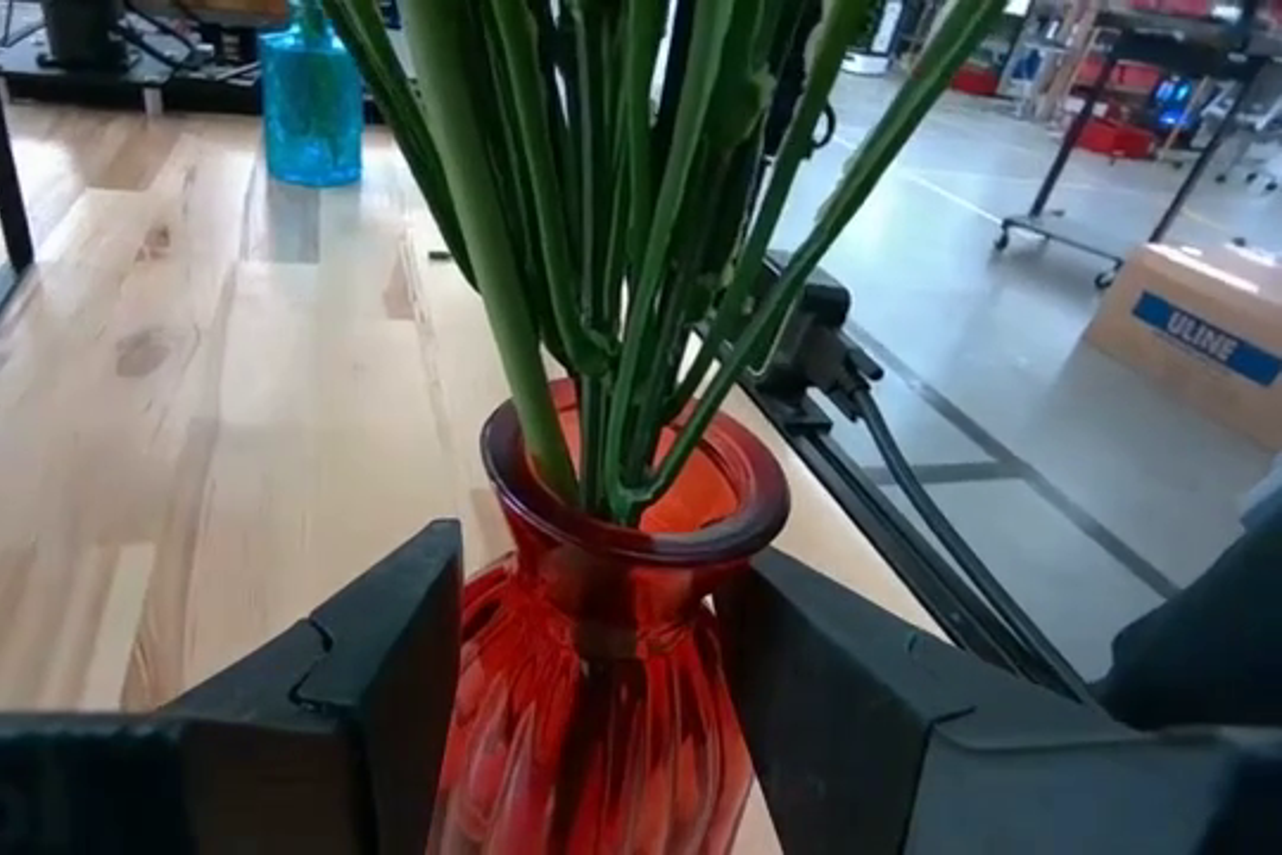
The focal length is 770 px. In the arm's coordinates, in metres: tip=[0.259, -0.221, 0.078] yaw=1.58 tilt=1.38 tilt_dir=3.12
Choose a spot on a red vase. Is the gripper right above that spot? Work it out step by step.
Red vase: at (599, 758)
Spot straight below the gripper: (598, 567)
Offset right in the image ≈ 0.001 m
Offset up in the image ≈ -0.023 m
Image right, in the arm's axes = (cos(yaw), sin(yaw)) = (cos(1.58), sin(1.58)) = (-0.009, 1.000)
Image up, in the arm's axes = (-sin(yaw), cos(yaw)) = (-1.000, -0.009)
Move = offset right × image right + offset up × image up = 0.001 × (-0.009, 1.000) + (-0.023) × (-1.000, -0.009) = (0.023, 0.001) m
Goal = tip + move = (0.259, -0.221) + (0.023, 0.001) = (0.282, -0.220) m
Distance to move = √(0.023² + 0.001²) = 0.023 m
Lined up (within 0.02 m)? 0.023 ≥ 0.02, so no
